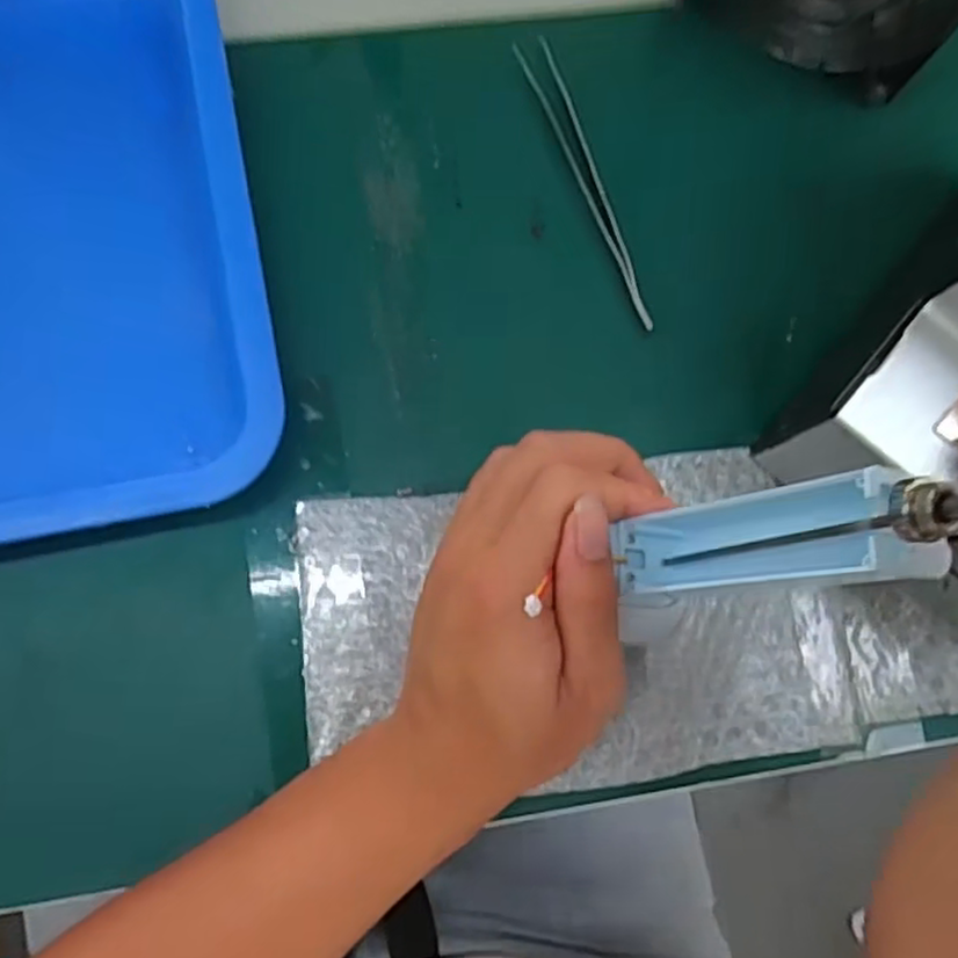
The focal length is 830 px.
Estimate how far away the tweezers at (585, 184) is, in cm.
37.1
